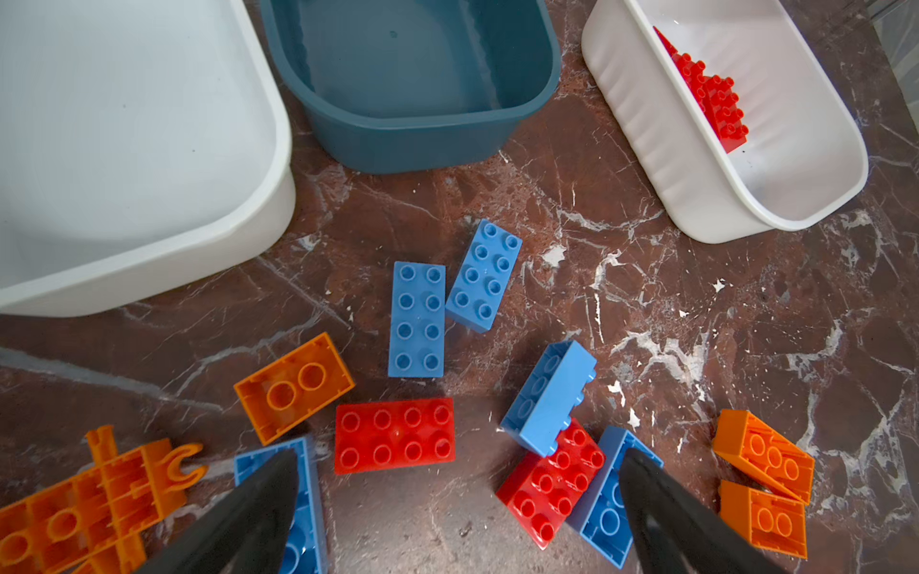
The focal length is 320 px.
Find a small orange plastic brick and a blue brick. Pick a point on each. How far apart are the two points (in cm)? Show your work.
Small orange plastic brick: pixel (308, 377), depth ≈ 16.9 cm
Blue brick: pixel (476, 293), depth ≈ 20.3 cm
Difference in the image plane ≈ 9.9 cm
Depth difference = 20.3 − 16.9 = 3.4 cm
Total distance = √(difference in the image plane² + depth difference²) = √(9.9² + 3.4²) = 10.5 cm
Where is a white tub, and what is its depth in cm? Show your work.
Position in the image: (796, 172)
Edge pixels: (635, 151), (811, 53)
Apparent span = √((811 − 635)² + (151 − 53)²) = 201 px
Real span ≈ 16.6 cm
Distance = focal length × real span ÷ apparent span = 320 × 16.6 ÷ 201 = 26.4 cm
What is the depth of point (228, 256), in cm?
16.5
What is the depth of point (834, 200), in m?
0.238
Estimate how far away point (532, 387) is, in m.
0.206
